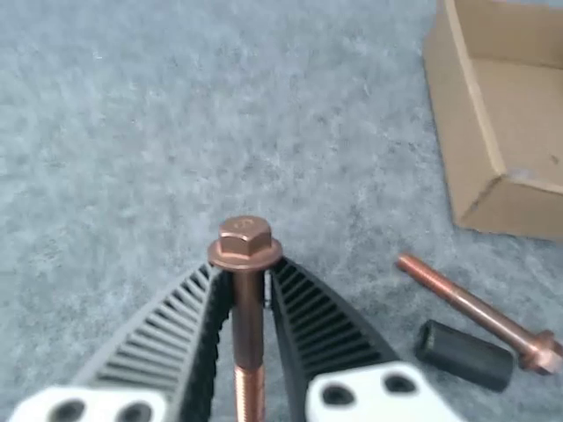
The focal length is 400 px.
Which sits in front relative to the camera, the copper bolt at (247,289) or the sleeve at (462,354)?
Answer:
the copper bolt
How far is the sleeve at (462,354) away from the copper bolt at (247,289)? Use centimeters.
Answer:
9 cm
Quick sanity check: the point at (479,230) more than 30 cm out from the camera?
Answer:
no
